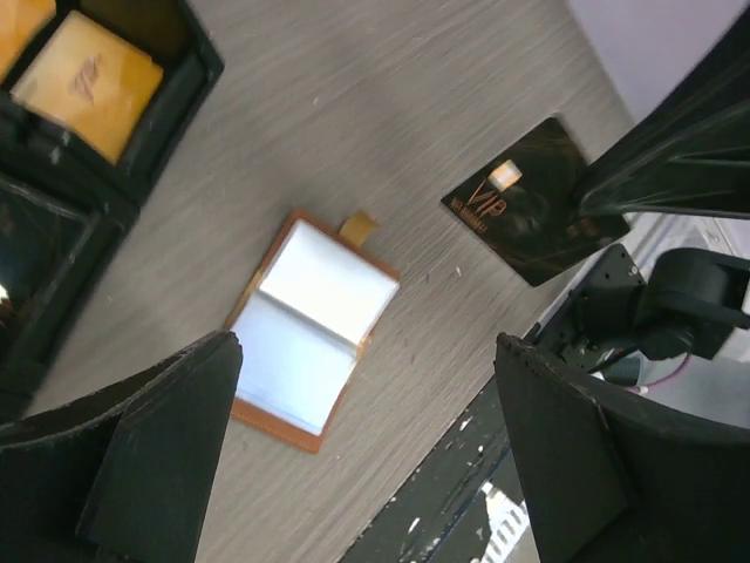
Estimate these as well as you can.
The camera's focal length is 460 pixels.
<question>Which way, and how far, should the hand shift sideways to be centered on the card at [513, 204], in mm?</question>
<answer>right: 60 mm</answer>
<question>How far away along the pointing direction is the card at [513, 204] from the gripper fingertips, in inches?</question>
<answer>~2.5 in</answer>
